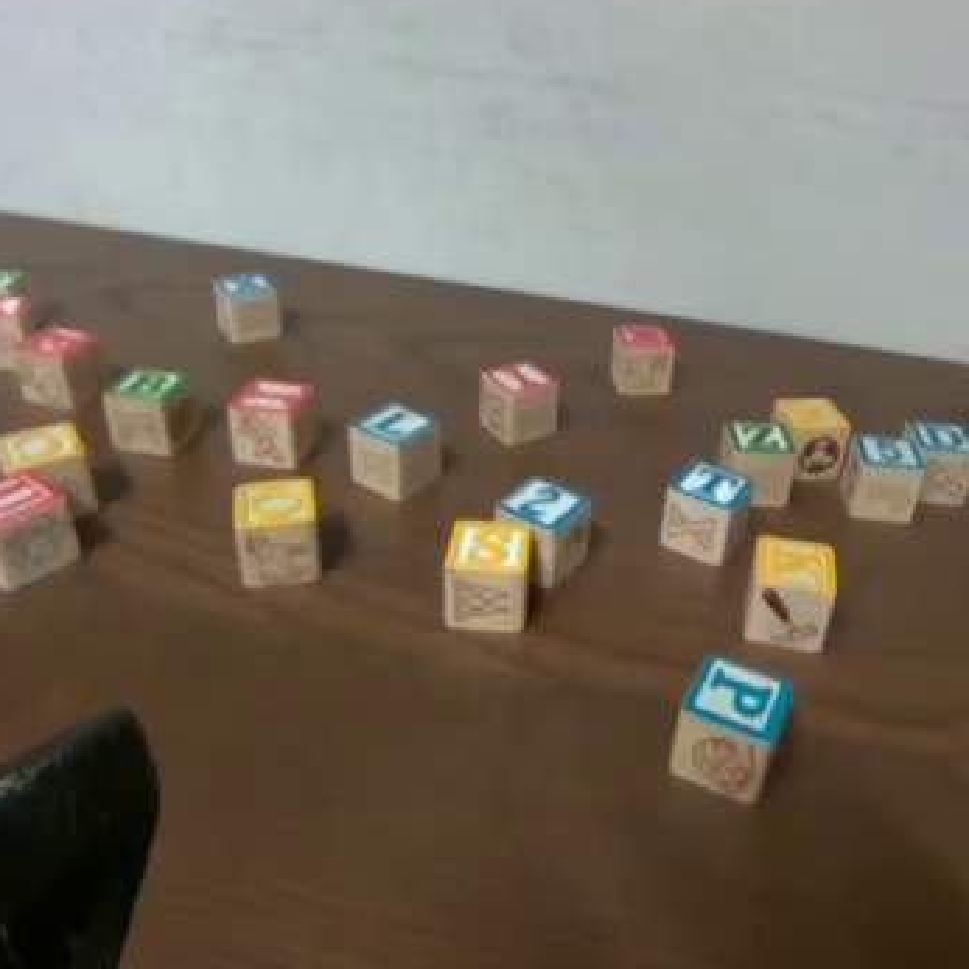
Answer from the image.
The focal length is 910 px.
[request] Which way should the yellow-topped cube at [791, 595] slide to get closer to the centre of the photo, left or right? Format: JSON
[reply] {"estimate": "left"}
[request] Which of the yellow-topped cube at [791, 595] or the green-faced cube at [149, 404] would come nearer the other if slid rightward in the camera's view? Format: JSON
[reply] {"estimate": "the green-faced cube"}
